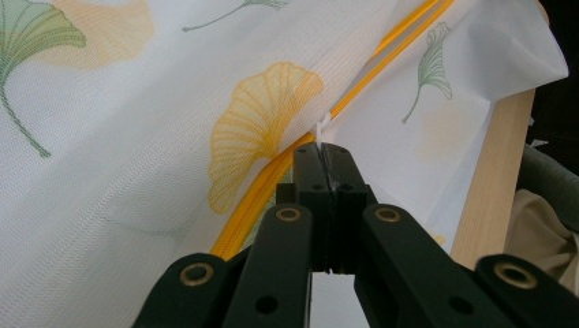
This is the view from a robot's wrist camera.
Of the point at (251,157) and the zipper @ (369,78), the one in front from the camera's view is the point at (251,157).
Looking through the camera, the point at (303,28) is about 13 cm away.
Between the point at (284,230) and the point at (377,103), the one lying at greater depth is the point at (377,103).
